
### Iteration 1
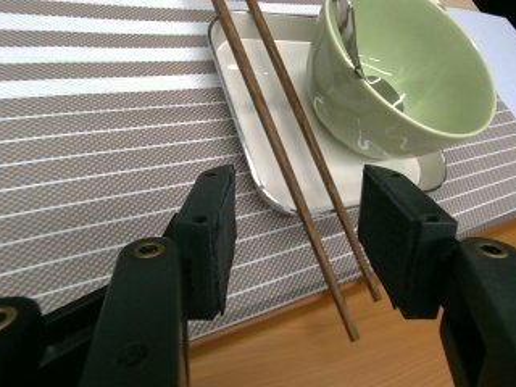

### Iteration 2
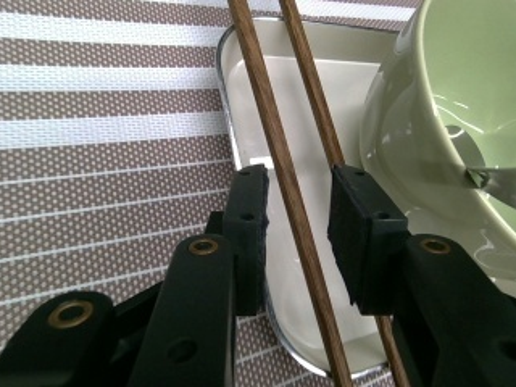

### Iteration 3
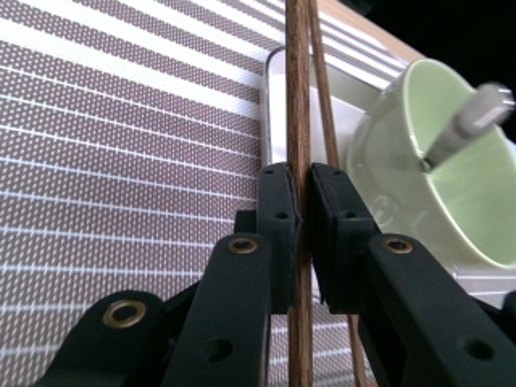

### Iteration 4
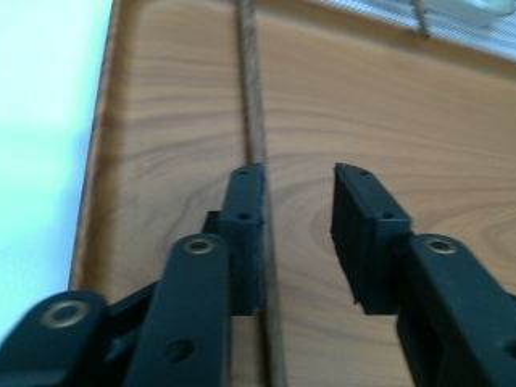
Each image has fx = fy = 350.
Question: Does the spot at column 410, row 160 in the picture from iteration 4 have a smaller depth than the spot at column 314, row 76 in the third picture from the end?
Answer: no

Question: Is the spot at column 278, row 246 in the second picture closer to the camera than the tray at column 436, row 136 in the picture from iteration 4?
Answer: yes

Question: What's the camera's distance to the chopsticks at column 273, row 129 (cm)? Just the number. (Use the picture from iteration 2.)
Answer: 12.2

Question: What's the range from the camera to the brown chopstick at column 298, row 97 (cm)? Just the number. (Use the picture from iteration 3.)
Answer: 10.1

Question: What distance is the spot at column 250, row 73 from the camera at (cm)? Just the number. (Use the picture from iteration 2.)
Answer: 13.1

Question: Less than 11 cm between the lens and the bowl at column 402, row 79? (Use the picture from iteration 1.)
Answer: no

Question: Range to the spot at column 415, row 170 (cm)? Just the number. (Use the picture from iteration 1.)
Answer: 24.9

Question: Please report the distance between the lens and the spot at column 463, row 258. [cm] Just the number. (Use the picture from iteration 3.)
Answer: 15.9

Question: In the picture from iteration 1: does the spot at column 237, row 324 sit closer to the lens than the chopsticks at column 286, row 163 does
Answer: yes

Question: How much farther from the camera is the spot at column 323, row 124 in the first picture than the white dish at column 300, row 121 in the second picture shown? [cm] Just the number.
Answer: 7.4

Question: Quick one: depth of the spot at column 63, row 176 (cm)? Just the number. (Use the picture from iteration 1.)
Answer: 16.8

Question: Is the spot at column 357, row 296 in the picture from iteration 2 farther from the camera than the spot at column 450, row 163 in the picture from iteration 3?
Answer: no

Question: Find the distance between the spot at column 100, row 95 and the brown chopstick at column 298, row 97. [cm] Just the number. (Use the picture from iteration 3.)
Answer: 9.3

